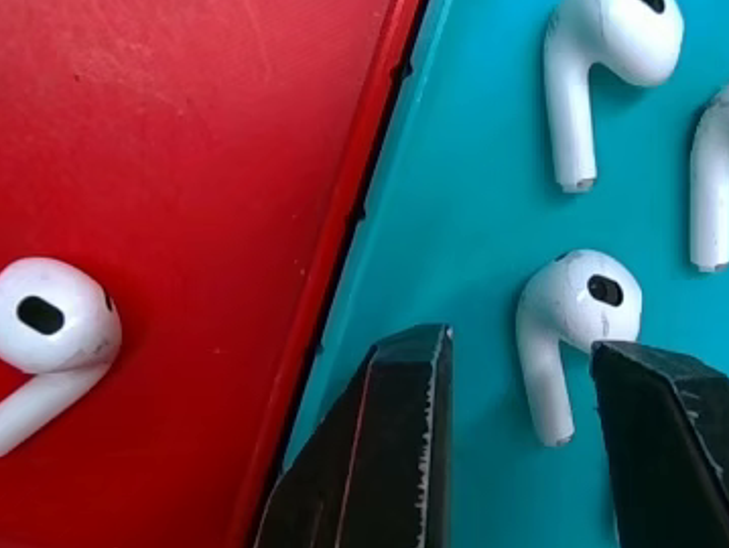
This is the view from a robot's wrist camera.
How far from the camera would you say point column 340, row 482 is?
2.6 inches
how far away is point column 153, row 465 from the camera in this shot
4.7 inches
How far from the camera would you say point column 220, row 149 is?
4.5 inches
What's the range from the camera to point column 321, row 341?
3.9 inches
